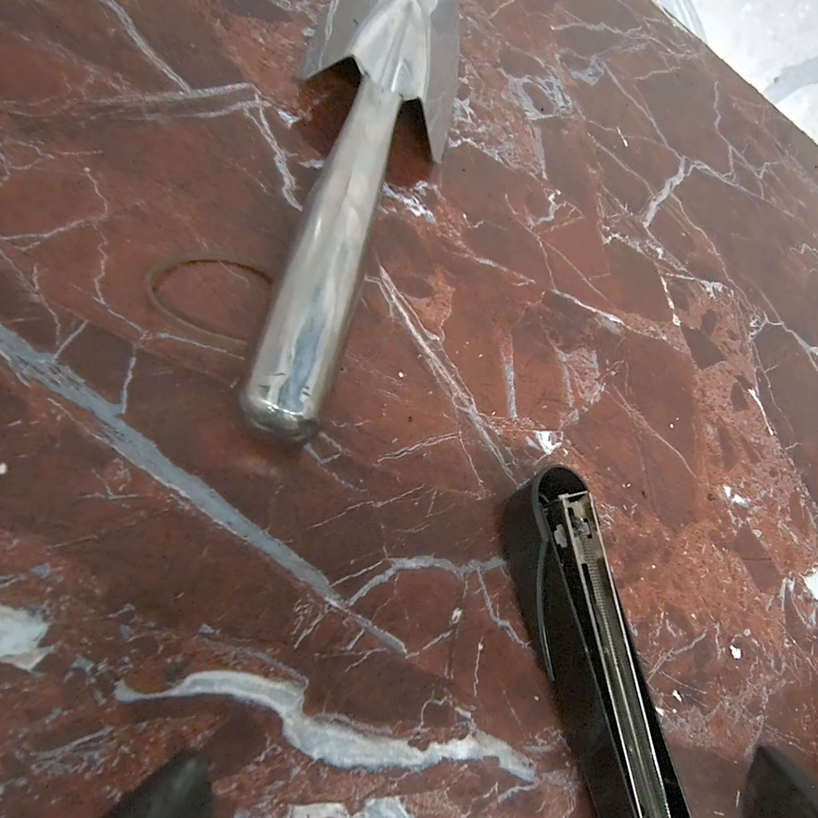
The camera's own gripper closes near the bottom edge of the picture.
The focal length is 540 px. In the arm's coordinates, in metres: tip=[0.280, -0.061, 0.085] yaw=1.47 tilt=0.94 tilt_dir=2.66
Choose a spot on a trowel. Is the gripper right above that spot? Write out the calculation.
Trowel: at (386, 27)
Where the gripper would land: (348, 753)
Error right in the image ~ -0.014 m, ignoring height (the point only appears right of the landing spot because of the viewpoint)
Error up in the image ~ 0.247 m
Image right, in the arm's axes = (cos(yaw), sin(yaw)) = (cos(1.47), sin(1.47)) = (0.101, 0.995)
Image up, in the arm's axes = (-sin(yaw), cos(yaw)) = (-0.995, 0.101)
Move = error right * image right + error up * image up = -0.014 * (0.101, 0.995) + 0.247 * (-0.995, 0.101) = (-0.247, 0.011) m
Target = tip + move = (0.280, -0.061) + (-0.247, 0.011) = (0.033, -0.050) m
Length of the move = sqrt((-0.247)**2 + 0.011**2) = 0.247 m
Lined up (within 0.02 m)? 0.247 >= 0.02, so no
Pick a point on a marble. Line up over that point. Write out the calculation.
Marble: at (31, 582)
Where the gripper would land: (348, 753)
Error right in the image ~ -0.083 m
Error up in the image ~ 0.040 m
Image right, in the arm's axes = (cos(yaw), sin(yaw)) = (cos(1.47), sin(1.47)) = (0.101, 0.995)
Image up, in the arm's axes = (-sin(yaw), cos(yaw)) = (-0.995, 0.101)
Move = error right * image right + error up * image up = -0.083 * (0.101, 0.995) + 0.040 * (-0.995, 0.101) = (-0.048, -0.079) m
Target = tip + move = (0.280, -0.061) + (-0.048, -0.079) = (0.232, -0.140) m
Length of the move = sqrt((-0.048)**2 + (-0.079)**2) = 0.092 m
Lined up to begin with (within 0.02 m)? 0.092 >= 0.02, so no
